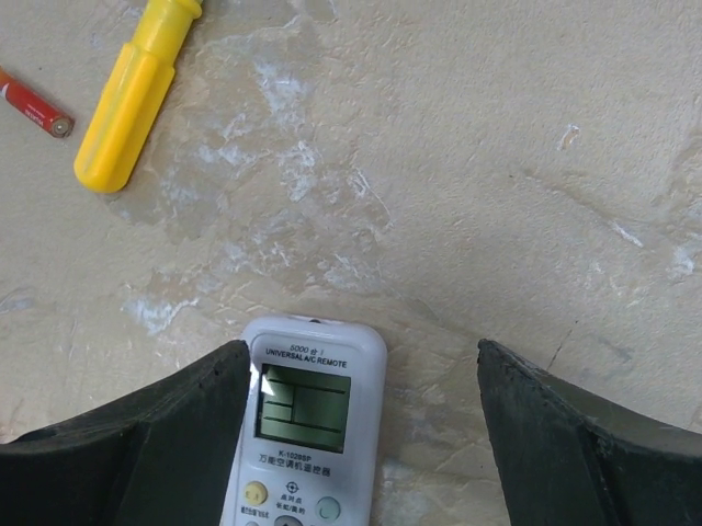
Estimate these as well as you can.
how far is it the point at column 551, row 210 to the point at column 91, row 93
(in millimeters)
Roughly 188 mm.
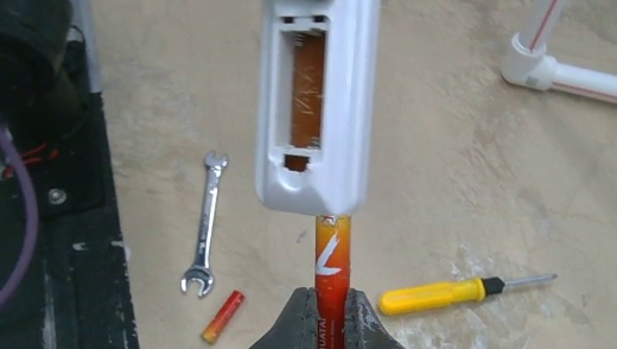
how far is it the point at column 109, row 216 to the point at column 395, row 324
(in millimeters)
Roughly 253 mm.
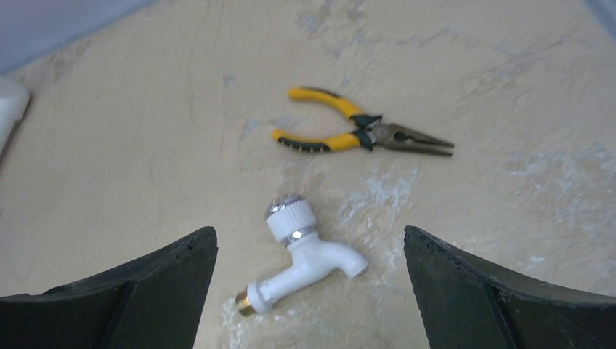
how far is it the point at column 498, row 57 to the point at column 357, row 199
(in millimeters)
Roughly 181 mm.
